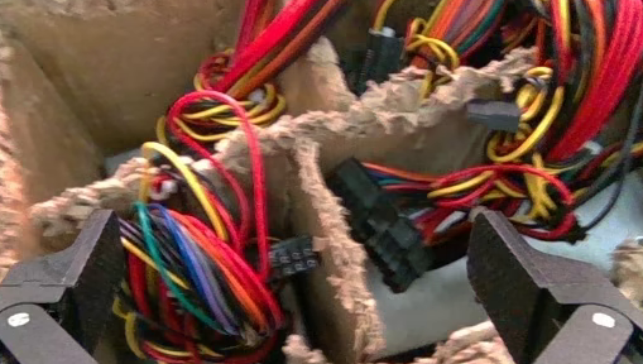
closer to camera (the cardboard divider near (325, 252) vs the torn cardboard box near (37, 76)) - The cardboard divider.
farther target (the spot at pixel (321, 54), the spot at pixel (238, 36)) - The spot at pixel (238, 36).
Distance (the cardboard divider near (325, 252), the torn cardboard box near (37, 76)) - 13.7 cm.
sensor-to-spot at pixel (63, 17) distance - 19.9 cm.
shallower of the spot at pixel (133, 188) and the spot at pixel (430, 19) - The spot at pixel (133, 188).
